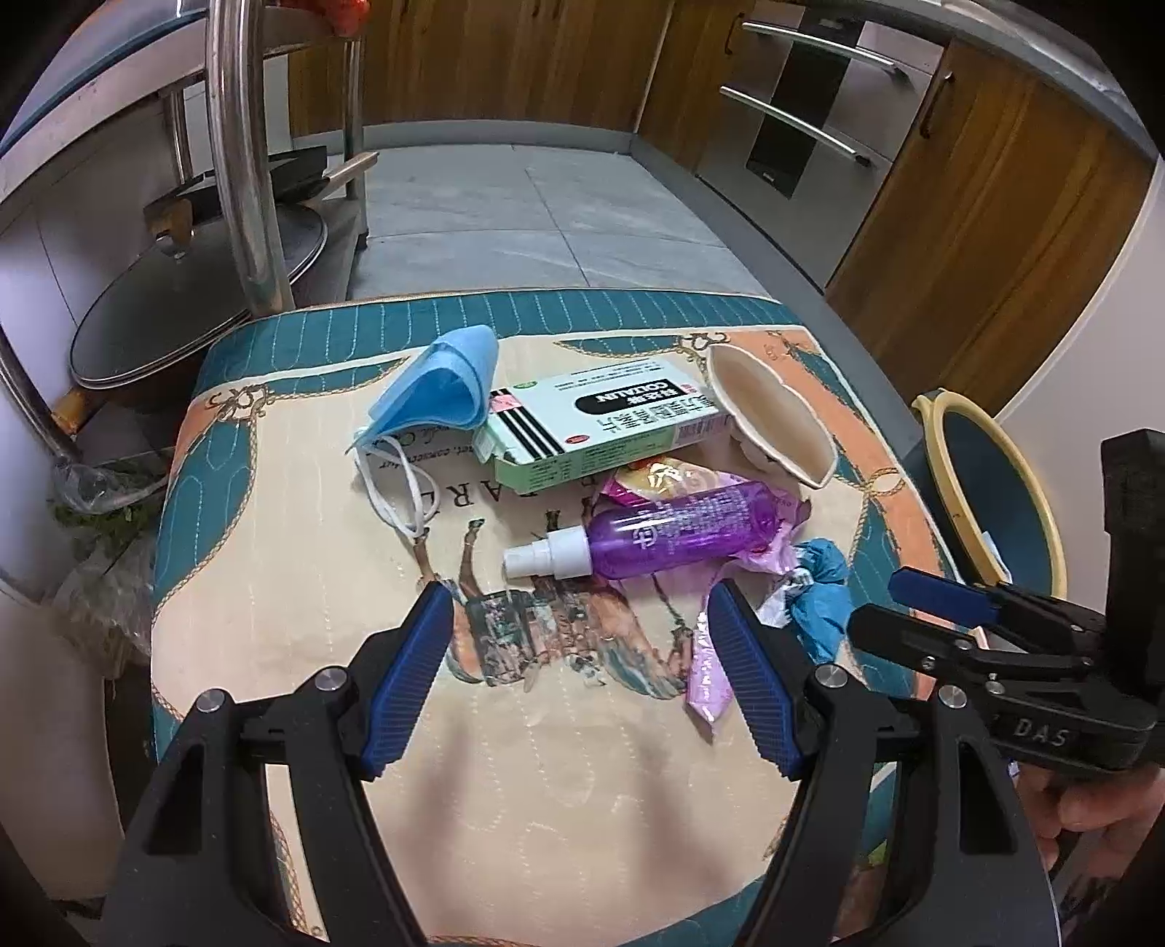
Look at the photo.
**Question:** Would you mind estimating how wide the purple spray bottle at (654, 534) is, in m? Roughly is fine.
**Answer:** 0.03m

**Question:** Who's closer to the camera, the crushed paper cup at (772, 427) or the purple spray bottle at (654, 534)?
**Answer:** The purple spray bottle

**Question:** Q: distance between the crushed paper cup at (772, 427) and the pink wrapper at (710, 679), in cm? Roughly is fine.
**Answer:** 13cm

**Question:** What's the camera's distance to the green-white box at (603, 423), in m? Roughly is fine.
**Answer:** 0.21m

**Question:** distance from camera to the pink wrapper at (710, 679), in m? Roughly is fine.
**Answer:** 0.18m

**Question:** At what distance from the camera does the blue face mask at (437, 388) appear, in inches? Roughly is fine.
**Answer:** 7in

